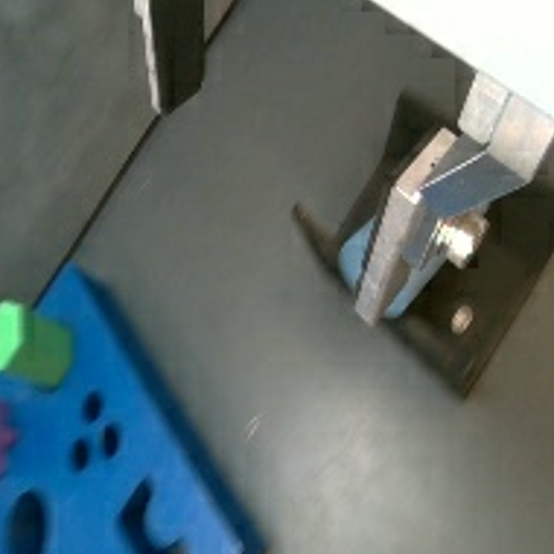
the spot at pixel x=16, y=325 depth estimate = 0.30 meters
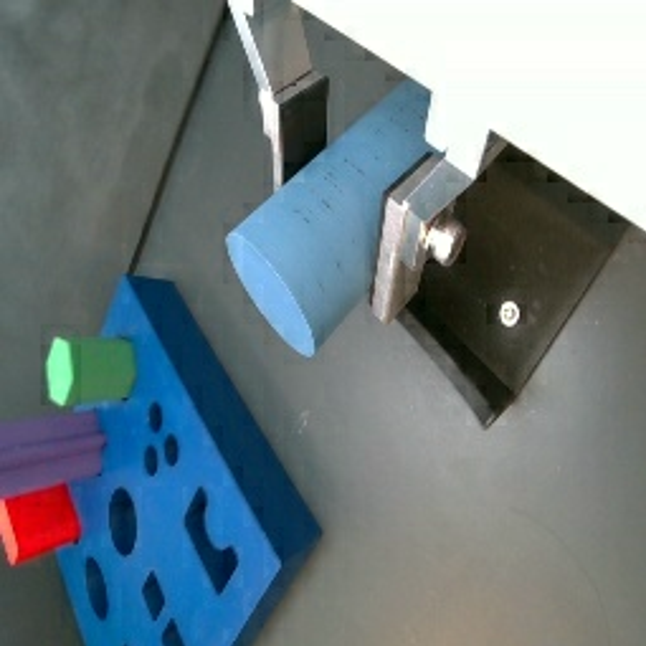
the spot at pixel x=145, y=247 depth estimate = 0.40 meters
